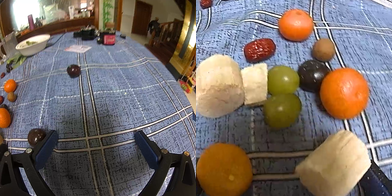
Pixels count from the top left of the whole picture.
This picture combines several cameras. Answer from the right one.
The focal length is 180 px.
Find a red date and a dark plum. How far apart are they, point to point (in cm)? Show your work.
Red date: at (259, 49), depth ≈ 15.1 cm
Dark plum: at (312, 74), depth ≈ 13.1 cm
Offset in the image plane ≈ 5.0 cm
Depth offset = 15.1 − 13.1 = 2.0 cm
Distance = √(offset in the image plane² + depth offset²) = √(5.0² + 2.0²) = 5.4 cm
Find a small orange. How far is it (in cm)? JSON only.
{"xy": [224, 171], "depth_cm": 8.5}
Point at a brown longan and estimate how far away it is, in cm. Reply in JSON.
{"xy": [324, 50], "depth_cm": 14.9}
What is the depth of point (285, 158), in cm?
11.5
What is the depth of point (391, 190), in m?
0.069
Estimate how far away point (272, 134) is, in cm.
12.3
